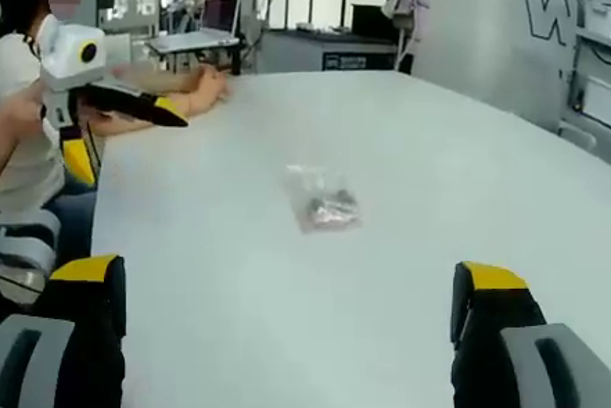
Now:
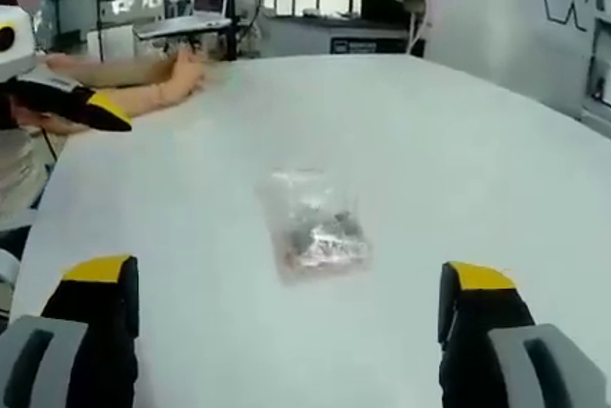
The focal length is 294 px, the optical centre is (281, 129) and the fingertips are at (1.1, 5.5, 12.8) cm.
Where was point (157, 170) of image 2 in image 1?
[199, 165]
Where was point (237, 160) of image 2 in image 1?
[263, 158]
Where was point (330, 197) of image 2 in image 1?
[336, 183]
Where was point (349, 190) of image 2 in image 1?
[353, 183]
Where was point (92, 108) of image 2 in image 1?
[156, 110]
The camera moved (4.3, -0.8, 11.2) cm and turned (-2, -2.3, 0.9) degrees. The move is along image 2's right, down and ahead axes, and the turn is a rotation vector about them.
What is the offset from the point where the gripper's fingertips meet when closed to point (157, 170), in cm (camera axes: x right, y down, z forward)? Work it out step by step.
In image 1: (199, 165)
Lens distortion: too large to triangulate
Estimated depth ~ 33.0 cm
Right of the camera ~ -15.0 cm
Down from the camera ~ 4.9 cm
From the fingertips = (right, down, depth) - fingertips = (-15.0, 4.9, 33.0) - (1.1, 5.5, 12.8) = (-16.1, -0.6, 20.2) cm
Between the fingers? no
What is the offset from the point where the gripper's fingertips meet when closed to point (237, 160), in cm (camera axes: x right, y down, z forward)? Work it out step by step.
In image 1: (263, 158)
Lens distortion: small
Without the rotation = (263, 158) rotated by (2, 2.3, -0.9) degrees = (275, 148)
Disparity in x = 275 - 237 = 38 px
Pixels from centre = 275 - 281 = -6 px
Depth = (focal length * move right - pixels from centre * move ahead) / disparity = (294 * 4.3 - (-6) * 11.2) / 38 = (1264.2 - (-67.2)) / 38 = 1331.4 / 38 = 35.0 cm
Right of the camera = (x - centre x) * depth / focal length = (237 - 281) * 35.0 / 294 = -5.2 cm
Down from the camera = (y - centre y) * depth / focal length = (160 - 129) * 35.0 / 294 = 3.7 cm
From the fingertips = (right, down, depth) - fingertips = (-5.2, 3.7, 35.0) - (1.1, 5.5, 12.8) = (-6.3, -1.8, 22.2) cm
Between the fingers? no
